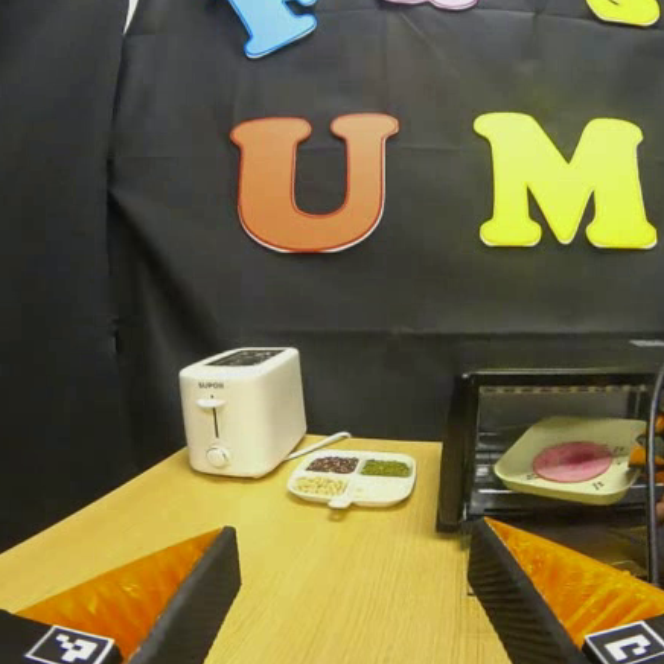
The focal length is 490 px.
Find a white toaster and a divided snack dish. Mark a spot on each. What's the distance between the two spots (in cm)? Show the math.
White toaster: pixel (242, 410), depth ≈ 56.6 cm
Divided snack dish: pixel (352, 477), depth ≈ 55.2 cm
Offset across the image ≈ 15.9 cm
Depth offset = 56.6 - 55.2 = 1.4 cm
Total distance = √(offset across the image² + depth offset²) = √(15.9² + 1.4²) = 16.0 cm
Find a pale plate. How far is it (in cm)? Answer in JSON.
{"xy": [526, 465], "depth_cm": 44.2}
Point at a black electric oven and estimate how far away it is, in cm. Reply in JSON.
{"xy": [463, 456], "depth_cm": 42.3}
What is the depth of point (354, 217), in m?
0.809
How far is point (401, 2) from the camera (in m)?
0.773
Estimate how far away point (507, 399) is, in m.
0.429
